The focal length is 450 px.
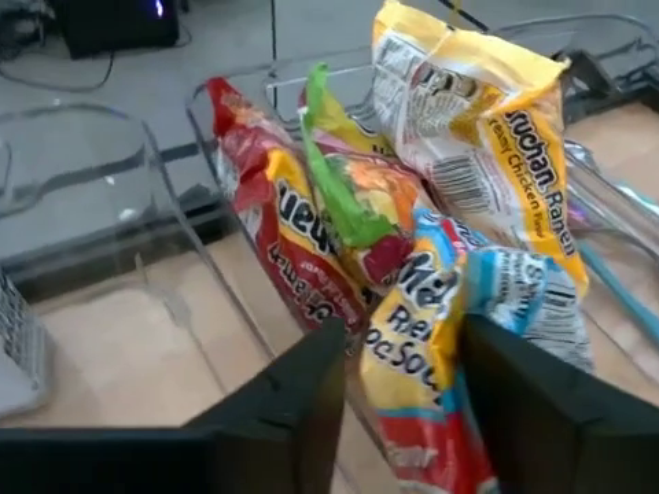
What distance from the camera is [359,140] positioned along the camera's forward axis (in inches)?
8.30

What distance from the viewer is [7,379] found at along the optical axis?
188mm

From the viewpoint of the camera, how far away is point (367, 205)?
168 mm

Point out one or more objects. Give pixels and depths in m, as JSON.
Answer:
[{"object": "blue-and-white crinkled snack packet", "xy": [519, 297], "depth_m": 0.100}]

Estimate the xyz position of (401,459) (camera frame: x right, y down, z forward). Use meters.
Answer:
(0.016, 0.047, 0.097)

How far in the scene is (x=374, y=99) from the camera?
0.235m

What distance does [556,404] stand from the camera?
0.060 m

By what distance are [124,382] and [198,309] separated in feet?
0.168

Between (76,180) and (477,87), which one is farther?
(76,180)

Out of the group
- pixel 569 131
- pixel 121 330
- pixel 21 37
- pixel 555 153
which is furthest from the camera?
pixel 21 37

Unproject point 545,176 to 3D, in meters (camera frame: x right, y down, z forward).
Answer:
(0.100, -0.033, 0.200)

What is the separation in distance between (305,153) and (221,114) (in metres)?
0.045

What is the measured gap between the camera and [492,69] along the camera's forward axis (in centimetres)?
17.5

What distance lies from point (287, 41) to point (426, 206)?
2.333 metres

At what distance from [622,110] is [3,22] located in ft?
7.883

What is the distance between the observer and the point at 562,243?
0.205 m

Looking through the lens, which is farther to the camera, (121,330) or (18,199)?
(18,199)

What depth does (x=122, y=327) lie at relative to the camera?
9.50 inches
